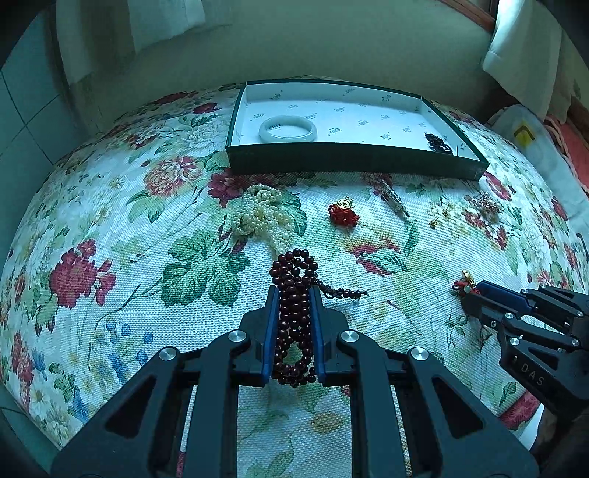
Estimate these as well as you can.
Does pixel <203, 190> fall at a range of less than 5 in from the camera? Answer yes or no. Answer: no
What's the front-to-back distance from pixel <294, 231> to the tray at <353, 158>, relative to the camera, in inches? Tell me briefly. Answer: 1.1 in, approximately.
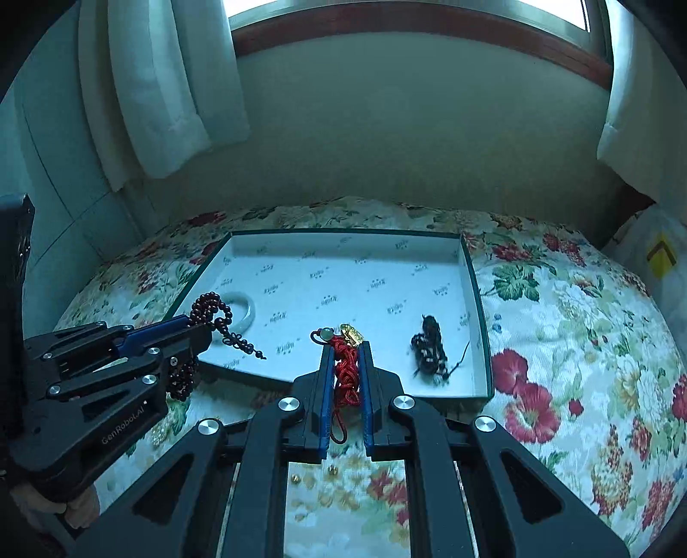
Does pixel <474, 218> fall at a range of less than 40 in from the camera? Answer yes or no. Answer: yes
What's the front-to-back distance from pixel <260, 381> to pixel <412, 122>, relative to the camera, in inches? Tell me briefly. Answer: 8.6 in, approximately.
